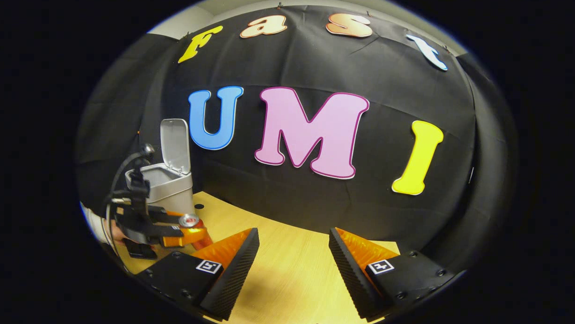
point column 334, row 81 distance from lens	41.9 centimeters
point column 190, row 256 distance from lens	6.4 centimeters
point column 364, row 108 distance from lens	40.7 centimeters
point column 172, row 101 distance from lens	62.3 centimeters
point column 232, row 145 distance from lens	59.2 centimeters
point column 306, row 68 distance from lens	43.5 centimeters
